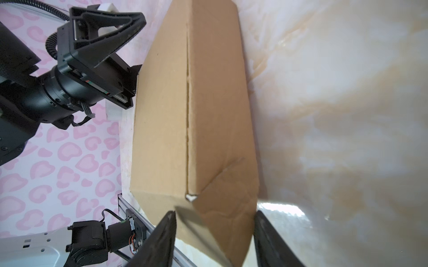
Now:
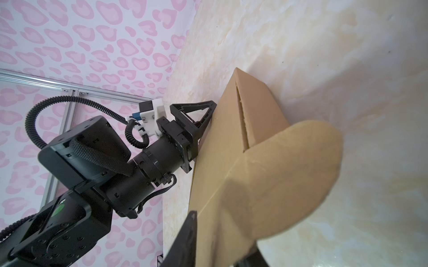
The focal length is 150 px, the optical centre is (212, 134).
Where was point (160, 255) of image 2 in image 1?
[120, 194]
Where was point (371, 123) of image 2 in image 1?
[293, 41]
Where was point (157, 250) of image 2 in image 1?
[117, 189]
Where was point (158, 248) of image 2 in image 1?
[118, 188]
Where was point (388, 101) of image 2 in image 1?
[314, 10]
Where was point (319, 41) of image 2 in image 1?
out of view
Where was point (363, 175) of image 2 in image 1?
[273, 104]
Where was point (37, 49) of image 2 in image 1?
out of view
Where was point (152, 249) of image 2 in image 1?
[112, 189]
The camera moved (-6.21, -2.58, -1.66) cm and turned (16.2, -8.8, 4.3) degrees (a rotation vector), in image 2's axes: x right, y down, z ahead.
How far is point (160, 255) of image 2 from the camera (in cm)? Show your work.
Match in image 1: (120, 194)
Lens distortion: small, but non-square pixels can throw off triangulation
Estimated depth ≈ 65.5 cm
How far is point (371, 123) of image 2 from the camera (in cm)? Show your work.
Match in image 1: (293, 41)
Lens distortion: small, but non-square pixels can throw off triangulation
Estimated depth ≈ 12.2 cm
